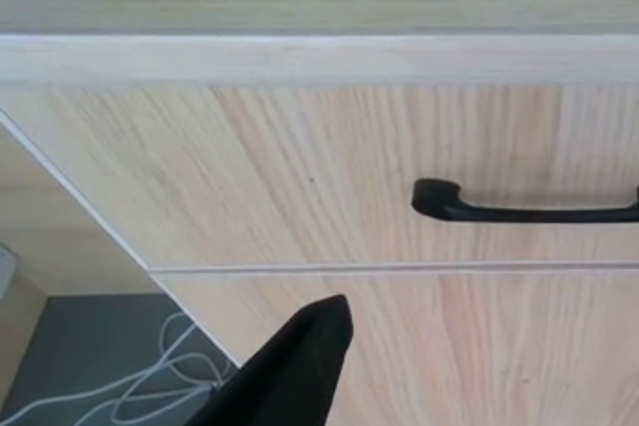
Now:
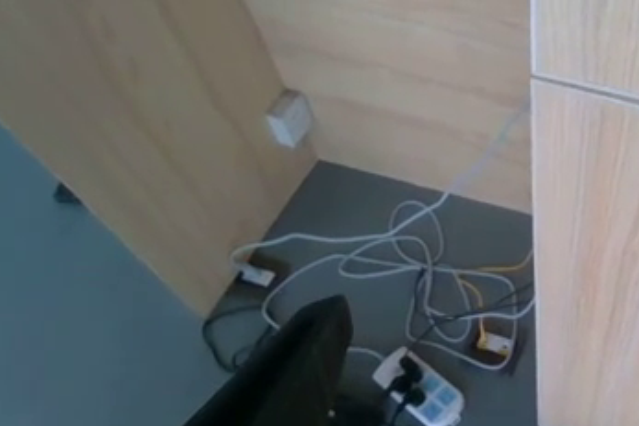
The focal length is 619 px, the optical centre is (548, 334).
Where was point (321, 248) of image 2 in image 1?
[79, 404]
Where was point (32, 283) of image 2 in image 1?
out of view
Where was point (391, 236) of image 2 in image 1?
[164, 362]
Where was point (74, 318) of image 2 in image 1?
out of view
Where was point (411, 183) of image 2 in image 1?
hidden
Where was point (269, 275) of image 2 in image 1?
out of view
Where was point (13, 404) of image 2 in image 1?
out of view
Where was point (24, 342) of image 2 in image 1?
out of view
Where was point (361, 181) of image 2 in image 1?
[110, 307]
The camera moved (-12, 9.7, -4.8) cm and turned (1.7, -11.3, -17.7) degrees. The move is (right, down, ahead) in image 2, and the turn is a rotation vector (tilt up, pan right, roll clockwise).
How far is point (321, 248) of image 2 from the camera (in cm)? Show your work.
In image 1: (79, 404)
Lens distortion: small
With the camera's turn undone = (79, 404) rotated by (-1.7, 11.3, 17.7) degrees = (245, 301)
Parallax in x = 245 − 321 = -76 px
Pixels from centre = 245 − 548 = -303 px
Depth = (focal length × move right − pixels from centre × move ahead) ÷ parallax = (619 × (-12) − (-303) × (-4.8)) ÷ (-76) = (-7428 − 1454.4) ÷ (-76) = -8882.4 ÷ (-76) = 116.9 cm
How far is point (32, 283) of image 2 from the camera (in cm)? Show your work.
In image 1: out of view, so can't triangulate
Estimated depth ≈ 115.0 cm
